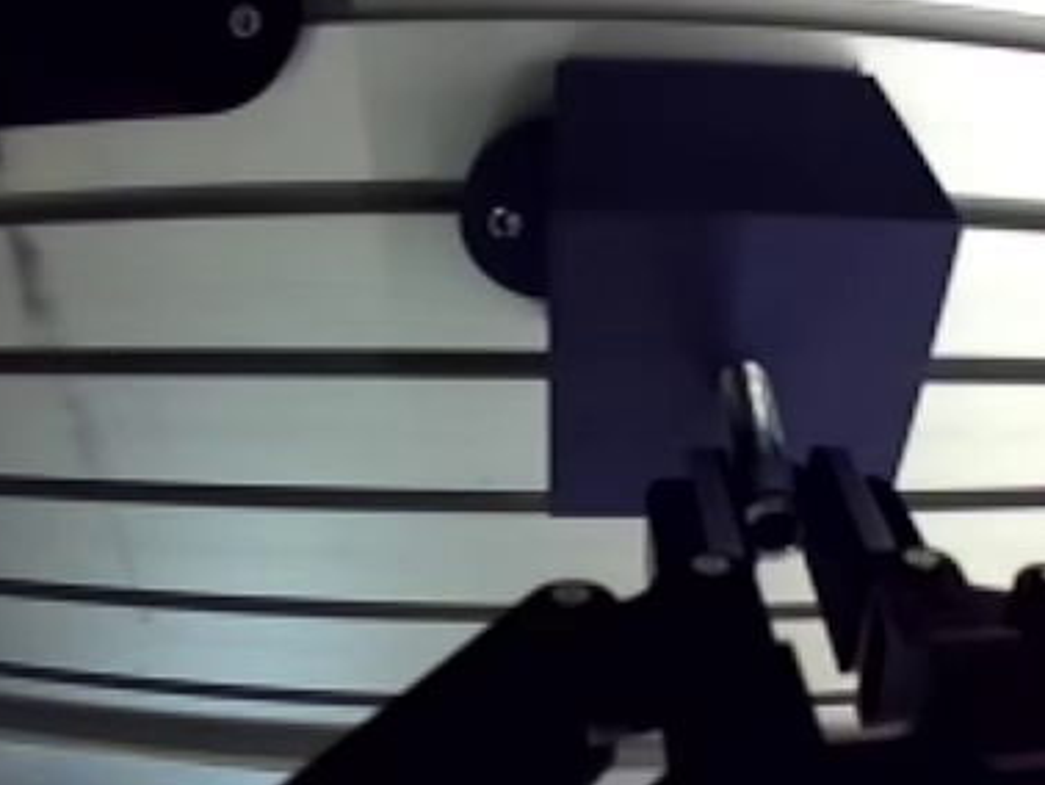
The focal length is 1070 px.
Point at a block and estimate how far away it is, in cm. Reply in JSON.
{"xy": [742, 272], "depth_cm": 18.8}
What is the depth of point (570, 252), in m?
0.184
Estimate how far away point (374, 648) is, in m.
0.356
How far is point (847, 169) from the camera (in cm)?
19.4
